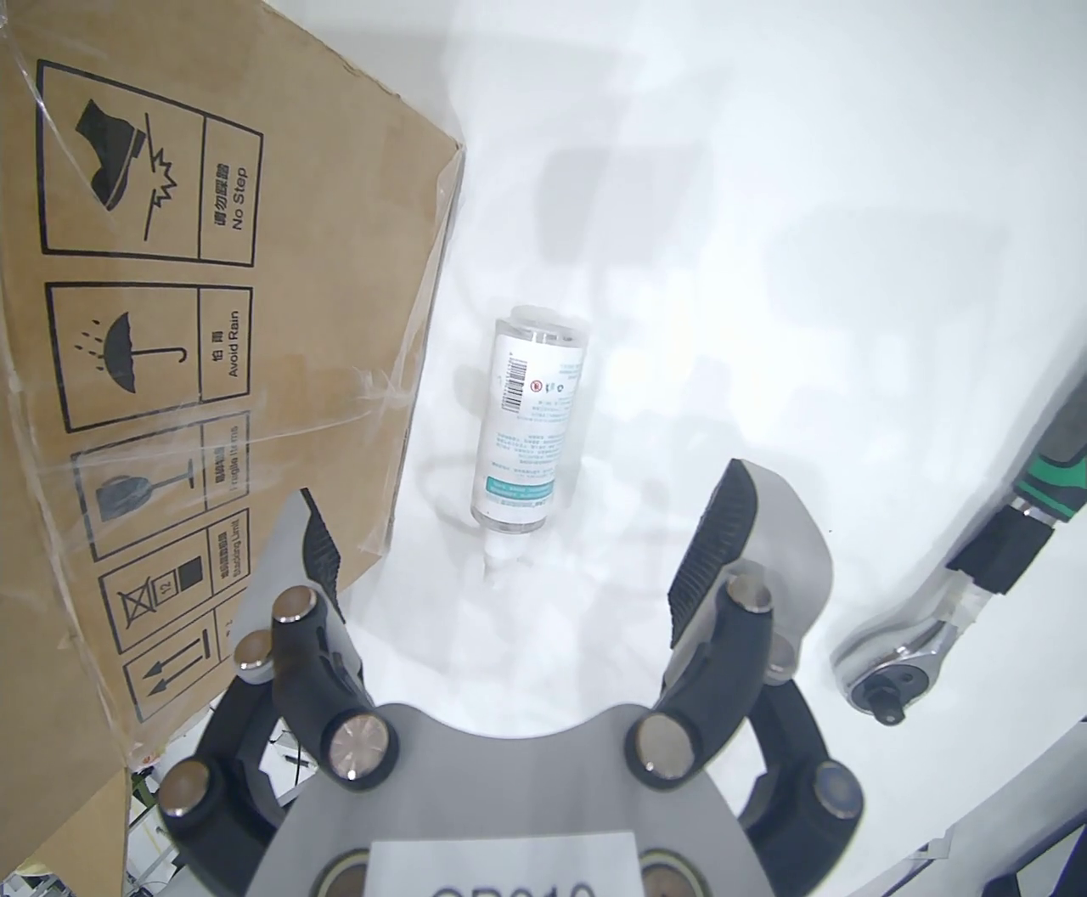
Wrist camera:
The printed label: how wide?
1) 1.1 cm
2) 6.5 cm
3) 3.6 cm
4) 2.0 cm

3

